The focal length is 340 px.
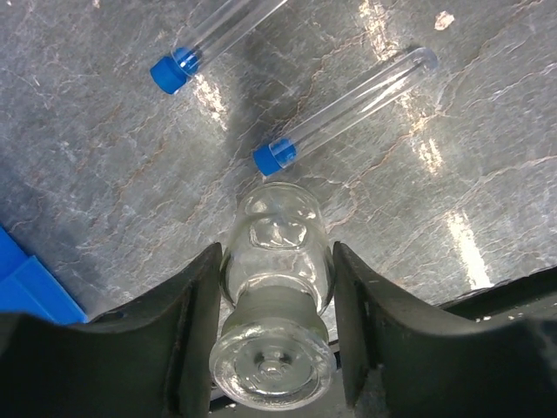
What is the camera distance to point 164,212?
0.18 m

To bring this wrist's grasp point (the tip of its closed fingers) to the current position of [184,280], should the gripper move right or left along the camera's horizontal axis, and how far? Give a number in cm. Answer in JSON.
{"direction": "left", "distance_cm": 2.8}

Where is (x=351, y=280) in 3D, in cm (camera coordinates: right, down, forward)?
(2.1, 2.1, 10.3)

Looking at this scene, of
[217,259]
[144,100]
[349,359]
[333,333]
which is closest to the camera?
[349,359]

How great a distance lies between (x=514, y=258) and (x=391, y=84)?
125 mm

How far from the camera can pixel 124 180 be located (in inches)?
6.63

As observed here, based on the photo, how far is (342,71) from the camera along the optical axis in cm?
14.3

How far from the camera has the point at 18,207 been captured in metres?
0.18

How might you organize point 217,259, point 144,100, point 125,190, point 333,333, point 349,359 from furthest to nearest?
point 333,333
point 125,190
point 144,100
point 217,259
point 349,359

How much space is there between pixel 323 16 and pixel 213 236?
0.12 meters

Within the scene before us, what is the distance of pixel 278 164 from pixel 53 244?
5.39 inches

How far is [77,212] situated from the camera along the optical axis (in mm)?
178

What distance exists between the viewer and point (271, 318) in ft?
0.30

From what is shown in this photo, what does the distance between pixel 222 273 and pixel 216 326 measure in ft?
0.06

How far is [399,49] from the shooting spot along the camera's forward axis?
0.454 ft

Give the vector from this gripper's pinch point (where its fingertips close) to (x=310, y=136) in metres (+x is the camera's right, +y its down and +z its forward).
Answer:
(0.014, -0.052, 0.006)

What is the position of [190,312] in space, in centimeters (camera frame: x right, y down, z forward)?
(-2.4, 2.7, 8.9)

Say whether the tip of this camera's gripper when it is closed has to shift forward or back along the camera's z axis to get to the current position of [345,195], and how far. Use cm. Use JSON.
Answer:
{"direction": "forward", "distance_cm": 2.2}

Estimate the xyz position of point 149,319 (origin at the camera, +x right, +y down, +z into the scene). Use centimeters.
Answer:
(-2.9, 2.3, 7.2)

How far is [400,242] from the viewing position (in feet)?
0.61

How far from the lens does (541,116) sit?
15.1 centimetres

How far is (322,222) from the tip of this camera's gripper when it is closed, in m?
0.03

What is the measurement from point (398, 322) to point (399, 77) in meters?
0.11

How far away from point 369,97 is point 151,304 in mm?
119

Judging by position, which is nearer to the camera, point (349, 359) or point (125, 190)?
point (349, 359)

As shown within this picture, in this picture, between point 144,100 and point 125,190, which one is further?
point 125,190

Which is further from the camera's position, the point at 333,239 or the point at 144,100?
the point at 333,239
